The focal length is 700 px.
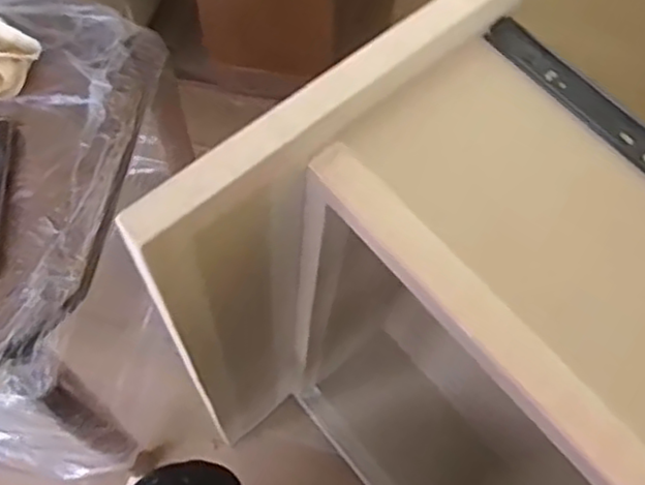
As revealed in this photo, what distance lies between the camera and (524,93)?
41.3cm

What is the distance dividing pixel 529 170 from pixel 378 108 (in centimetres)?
9.8

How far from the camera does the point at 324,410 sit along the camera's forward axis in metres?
0.986

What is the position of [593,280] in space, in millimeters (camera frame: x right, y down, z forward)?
(155, 20, 402)

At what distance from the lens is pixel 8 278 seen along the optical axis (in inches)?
24.02

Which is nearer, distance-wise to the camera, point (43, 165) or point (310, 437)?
point (43, 165)

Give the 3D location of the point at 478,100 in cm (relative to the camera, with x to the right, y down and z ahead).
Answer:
(9.4, -8.7, 41.3)

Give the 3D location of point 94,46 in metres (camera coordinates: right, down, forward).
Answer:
(-0.235, -0.205, 0.705)

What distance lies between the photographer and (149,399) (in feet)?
2.839

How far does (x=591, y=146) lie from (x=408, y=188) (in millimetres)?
112

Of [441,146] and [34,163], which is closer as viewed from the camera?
[441,146]

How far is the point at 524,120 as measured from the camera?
16.27 inches

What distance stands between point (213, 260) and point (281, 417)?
61.3 cm

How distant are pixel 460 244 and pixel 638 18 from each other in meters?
1.082

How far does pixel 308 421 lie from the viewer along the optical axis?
97.7 centimetres

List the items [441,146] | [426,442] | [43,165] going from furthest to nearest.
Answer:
[426,442], [43,165], [441,146]

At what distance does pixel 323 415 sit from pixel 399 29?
0.696 meters

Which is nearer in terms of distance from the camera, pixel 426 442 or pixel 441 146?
pixel 441 146

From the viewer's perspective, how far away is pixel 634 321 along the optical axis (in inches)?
15.38

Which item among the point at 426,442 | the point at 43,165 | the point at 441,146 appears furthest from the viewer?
the point at 426,442

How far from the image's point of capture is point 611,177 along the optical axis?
15.97 inches

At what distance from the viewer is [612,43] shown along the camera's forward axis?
48.18 inches

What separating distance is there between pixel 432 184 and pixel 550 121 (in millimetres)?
81
